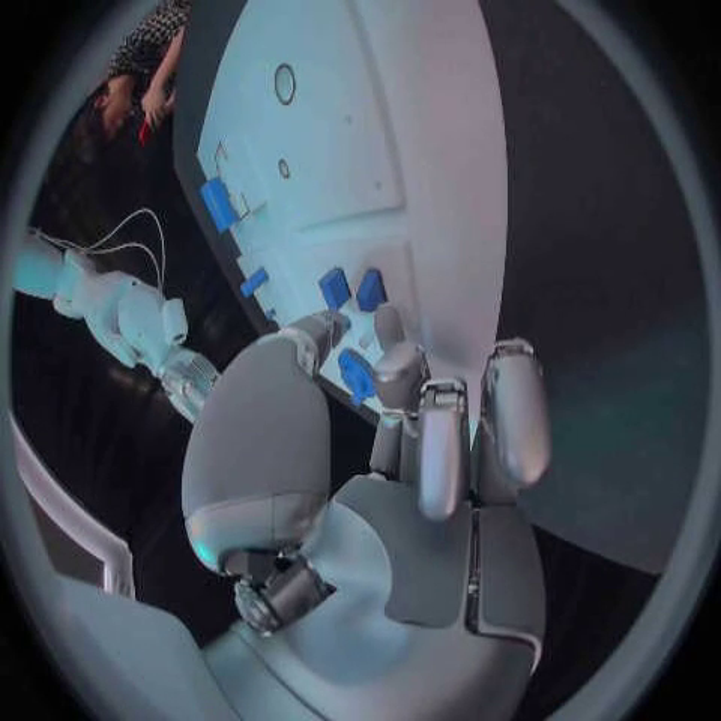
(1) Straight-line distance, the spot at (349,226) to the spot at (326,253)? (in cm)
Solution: 3.3 centimeters
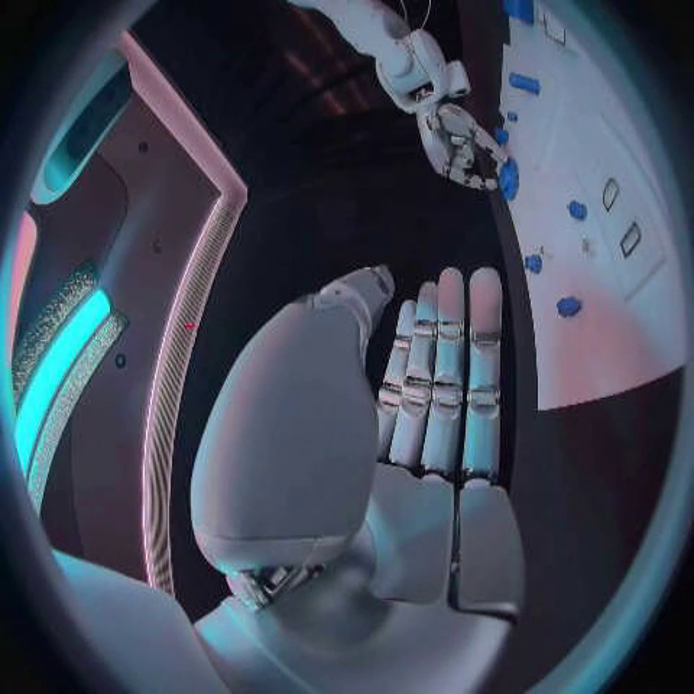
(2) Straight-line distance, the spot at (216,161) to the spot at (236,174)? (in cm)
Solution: 24.8 centimeters
